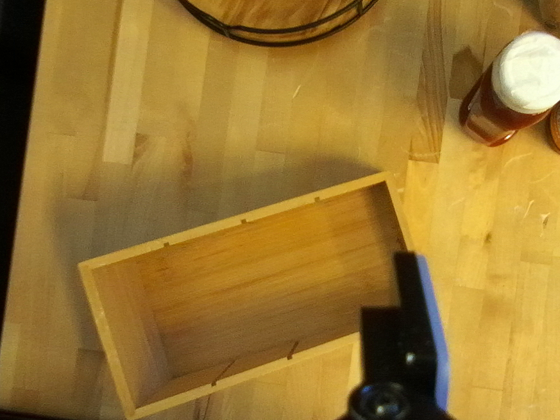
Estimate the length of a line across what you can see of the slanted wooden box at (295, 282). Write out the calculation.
Actual size ≈ 26.8 cm
Opposite edges: (102, 342), (407, 248)
Apparent size = √((407 − 102)² + (342 − 248)²) = 319 px
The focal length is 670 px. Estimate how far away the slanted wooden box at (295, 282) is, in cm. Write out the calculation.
Distance from the camera = focal length × actual size / apparent size = 670 × 26.8 / 319 = 56.3 cm
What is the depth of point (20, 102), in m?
0.825
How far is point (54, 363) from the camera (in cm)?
62.9
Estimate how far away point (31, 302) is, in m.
0.629
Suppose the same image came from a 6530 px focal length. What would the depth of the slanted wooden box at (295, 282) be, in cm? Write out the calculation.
Distance from the camera = focal length × actual size / apparent size = 6530 × 26.8 / 319 = 548.6 cm
